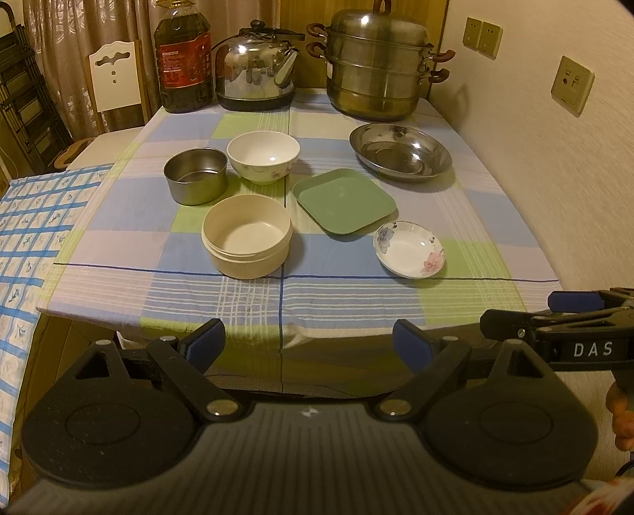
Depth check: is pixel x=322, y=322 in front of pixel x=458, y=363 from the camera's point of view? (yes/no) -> no
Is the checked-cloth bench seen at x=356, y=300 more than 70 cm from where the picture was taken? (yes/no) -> no
